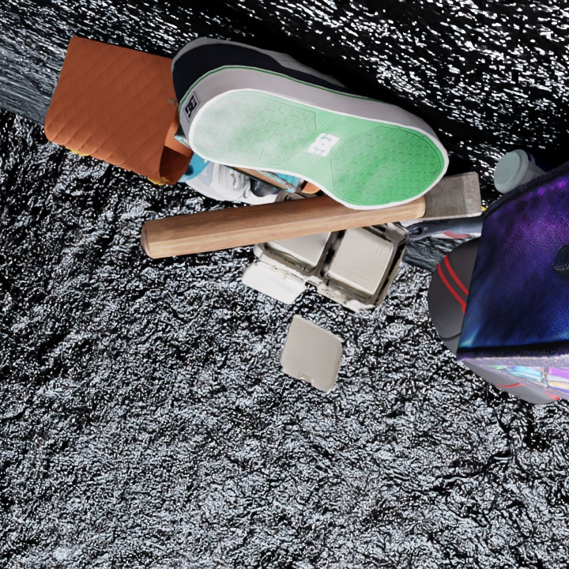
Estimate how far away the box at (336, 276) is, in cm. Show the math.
Edge pixels: (324, 232), (324, 392)
Real size ≈ 16.9 cm
Size in the image = 392 - 232 = 160 px
Focal length ≈ 730 px
Depth = focal length * real size / size in the image = 730 * 16.9 / 160 = 77.1 cm
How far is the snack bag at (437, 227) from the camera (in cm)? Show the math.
Edge pixels: (408, 232), (480, 226)
Real size ≈ 9.1 cm
Size in the image = sqrt((480 - 408)^2 + (232 - 226)^2) = 72 px
Depth = focal length * real size / size in the image = 730 * 9.1 / 72 = 92.3 cm
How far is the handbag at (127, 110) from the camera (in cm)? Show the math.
Edge pixels: (47, 108), (192, 155)
Real size ≈ 14.8 cm
Size in the image = sqrt((192 - 47)^2 + (155 - 108)^2) = 152 px
Depth = focal length * real size / size in the image = 730 * 14.8 / 152 = 71.1 cm
